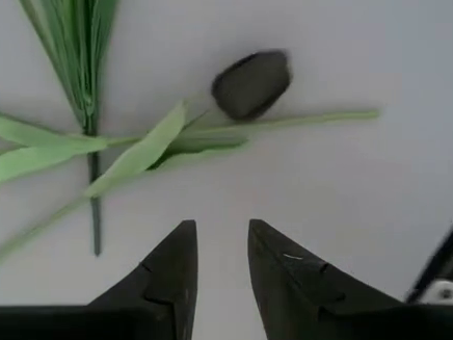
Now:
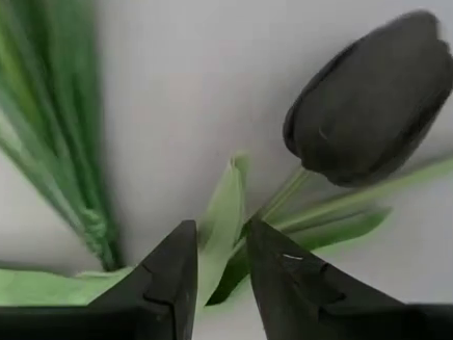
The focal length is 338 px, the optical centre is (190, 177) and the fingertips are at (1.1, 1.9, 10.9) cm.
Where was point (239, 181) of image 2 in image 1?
[184, 113]
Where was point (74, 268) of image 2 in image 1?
[65, 130]
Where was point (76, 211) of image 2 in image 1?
[75, 93]
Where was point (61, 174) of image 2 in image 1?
[76, 68]
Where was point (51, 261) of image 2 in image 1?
[47, 116]
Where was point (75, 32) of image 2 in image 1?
out of view
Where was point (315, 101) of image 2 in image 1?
[229, 78]
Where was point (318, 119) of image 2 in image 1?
[228, 86]
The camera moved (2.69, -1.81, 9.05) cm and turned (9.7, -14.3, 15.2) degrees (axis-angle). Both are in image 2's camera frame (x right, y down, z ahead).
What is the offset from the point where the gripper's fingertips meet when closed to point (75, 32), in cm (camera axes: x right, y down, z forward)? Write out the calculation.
Same point in image 1: out of view, so can't triangulate
Depth by eye ≈ 11.0 cm
Right of the camera = (x - centre x) × depth / focal length = (75 - 190) × 11.0 / 338 = -3.7 cm
Down from the camera = (y - centre y) × depth / focal length = (32 - 177) × 11.0 / 338 = -4.7 cm
From the fingertips = (right, down, depth) - fingertips = (-3.7, -4.7, 11.0) - (1.1, 1.9, 10.9) = (-4.8, -6.6, 0.1) cm
Between the fingers? no
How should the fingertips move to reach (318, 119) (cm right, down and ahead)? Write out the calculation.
Same point in image 1: (228, 86)
Lens distortion: too large to triangulate
Depth by eye ≈ 8.8 cm
Right of the camera = (x - centre x) × depth / focal length = (318 - 190) × 8.8 / 338 = 3.3 cm
Down from the camera = (y - centre y) × depth / focal length = (119 - 177) × 8.8 / 338 = -1.5 cm
From the fingertips = (right, down, depth) - fingertips = (3.3, -1.5, 8.8) - (1.1, 1.9, 10.9) = (2.2, -3.4, -2.1) cm
Between the fingers? no
